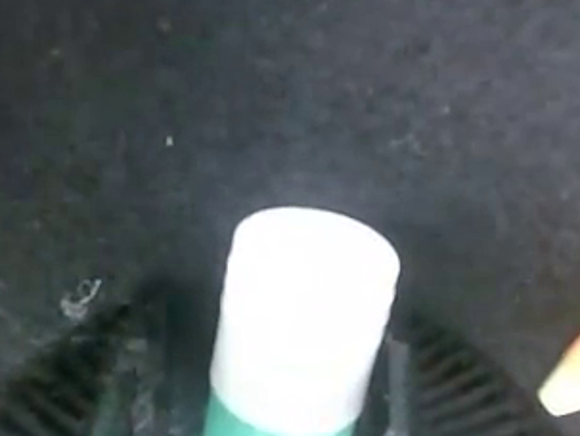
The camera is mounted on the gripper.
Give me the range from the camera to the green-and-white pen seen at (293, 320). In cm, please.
Close to 11.0 centimeters.

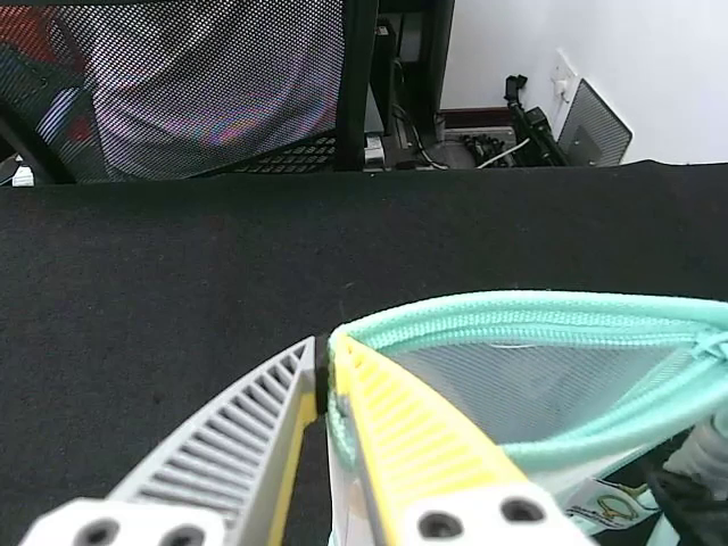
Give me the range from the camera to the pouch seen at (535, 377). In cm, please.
Close to 16.2 centimeters.

